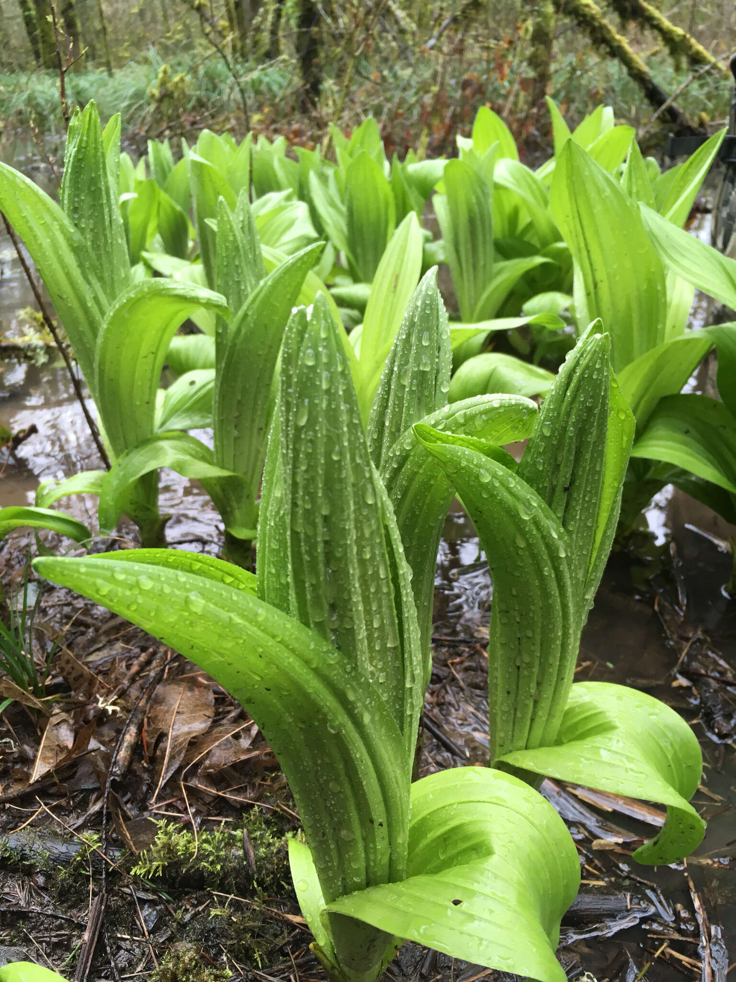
Of the two, the pleated green leaf located at (334, 517) and the corn lily plant located at (557, 601), the farther is the corn lily plant.
The distance between the lens and the light green leaf sheath located at (282, 703) is 325 mm.
